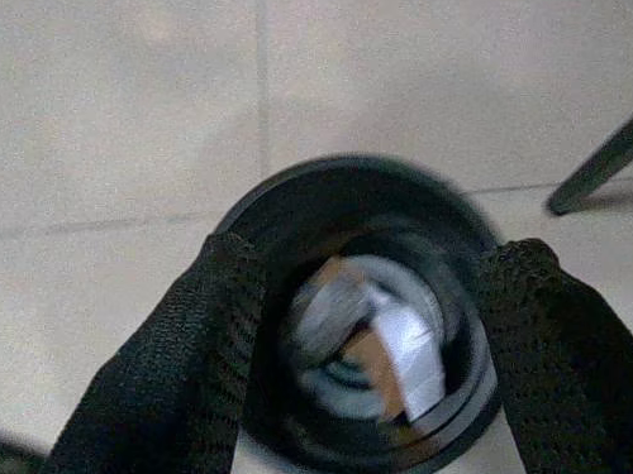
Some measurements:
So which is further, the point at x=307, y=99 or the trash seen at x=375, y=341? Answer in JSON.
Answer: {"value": "point at x=307, y=99"}
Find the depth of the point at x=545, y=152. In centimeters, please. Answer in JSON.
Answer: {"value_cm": 61.5}
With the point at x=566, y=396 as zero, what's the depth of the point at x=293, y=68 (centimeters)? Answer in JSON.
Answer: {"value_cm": 63.4}
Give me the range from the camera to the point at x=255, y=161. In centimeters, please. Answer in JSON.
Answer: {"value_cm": 67.0}
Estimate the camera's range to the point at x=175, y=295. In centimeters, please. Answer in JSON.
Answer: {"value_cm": 7.6}
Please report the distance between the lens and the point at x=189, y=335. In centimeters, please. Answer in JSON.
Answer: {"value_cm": 6.8}
